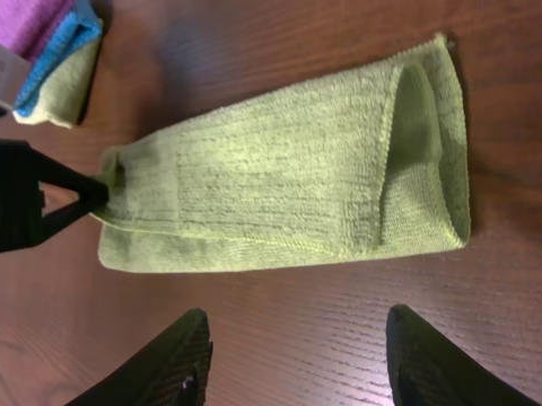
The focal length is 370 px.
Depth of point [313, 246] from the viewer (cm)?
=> 18.2 centimetres
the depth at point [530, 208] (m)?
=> 0.137 metres
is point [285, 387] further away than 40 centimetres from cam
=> No
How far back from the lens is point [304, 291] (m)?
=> 0.203 metres
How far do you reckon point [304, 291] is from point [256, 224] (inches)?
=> 1.8 inches
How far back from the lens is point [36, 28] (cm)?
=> 37.2 centimetres
